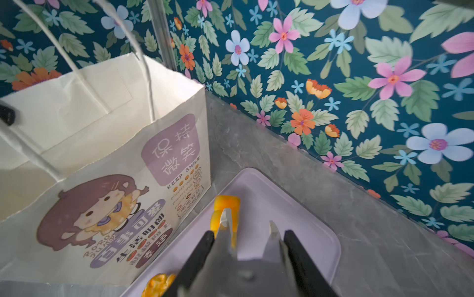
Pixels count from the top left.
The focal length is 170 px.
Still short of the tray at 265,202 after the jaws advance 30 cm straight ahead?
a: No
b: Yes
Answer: a: No
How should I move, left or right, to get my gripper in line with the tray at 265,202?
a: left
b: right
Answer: b: right
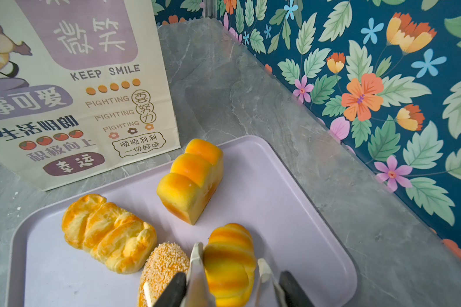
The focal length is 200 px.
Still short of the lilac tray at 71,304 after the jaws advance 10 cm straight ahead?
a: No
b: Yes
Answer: a: No
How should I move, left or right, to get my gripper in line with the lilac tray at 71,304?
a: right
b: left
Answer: b: left
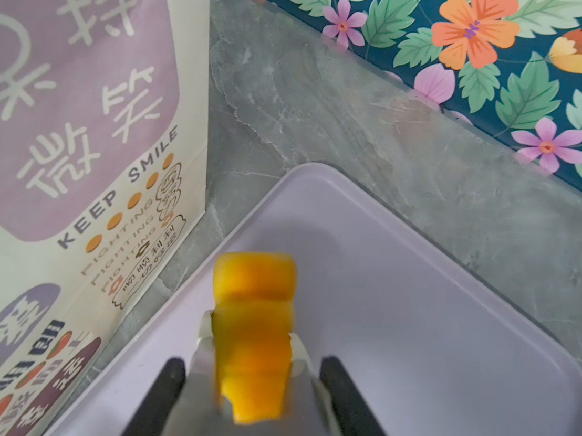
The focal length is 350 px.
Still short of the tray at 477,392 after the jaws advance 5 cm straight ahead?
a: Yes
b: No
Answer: a: Yes
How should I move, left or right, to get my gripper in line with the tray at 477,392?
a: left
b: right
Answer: b: right
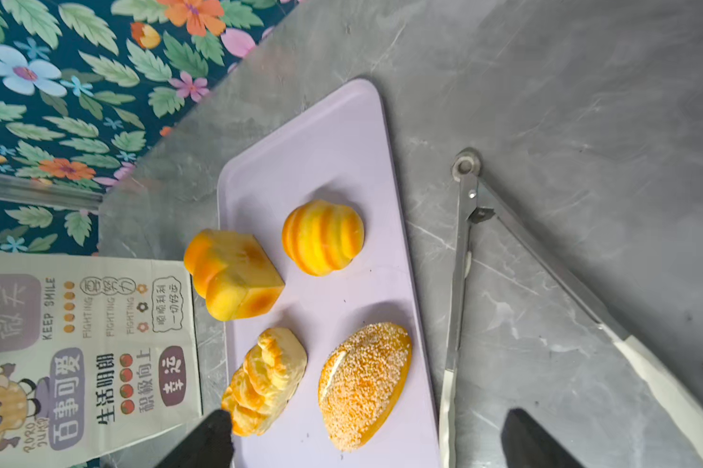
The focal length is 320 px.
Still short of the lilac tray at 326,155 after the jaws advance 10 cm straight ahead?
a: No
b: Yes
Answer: b: Yes
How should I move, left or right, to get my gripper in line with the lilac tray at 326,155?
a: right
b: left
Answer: b: left
